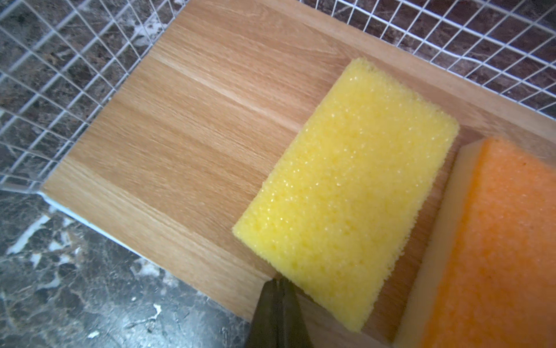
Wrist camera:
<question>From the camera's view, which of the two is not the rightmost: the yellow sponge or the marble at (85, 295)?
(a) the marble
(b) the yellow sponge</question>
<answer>a</answer>
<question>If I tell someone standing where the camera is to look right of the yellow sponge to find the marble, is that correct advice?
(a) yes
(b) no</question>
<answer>b</answer>
